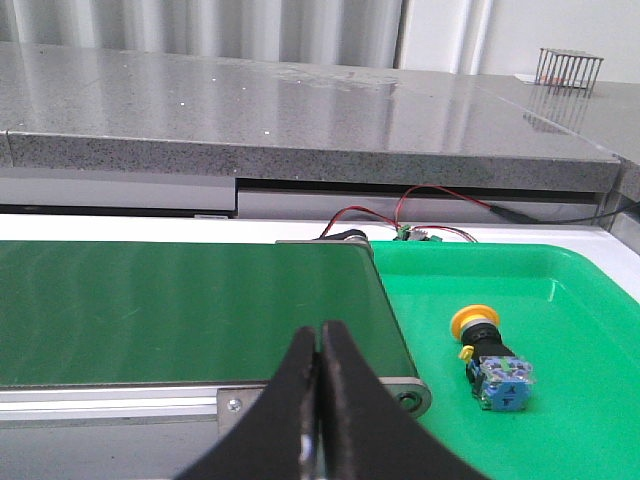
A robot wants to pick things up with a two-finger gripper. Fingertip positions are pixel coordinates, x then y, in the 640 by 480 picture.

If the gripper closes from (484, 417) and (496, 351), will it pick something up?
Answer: No

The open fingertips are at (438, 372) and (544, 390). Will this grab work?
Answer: Yes

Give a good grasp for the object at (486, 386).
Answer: [[441, 364], [545, 405]]

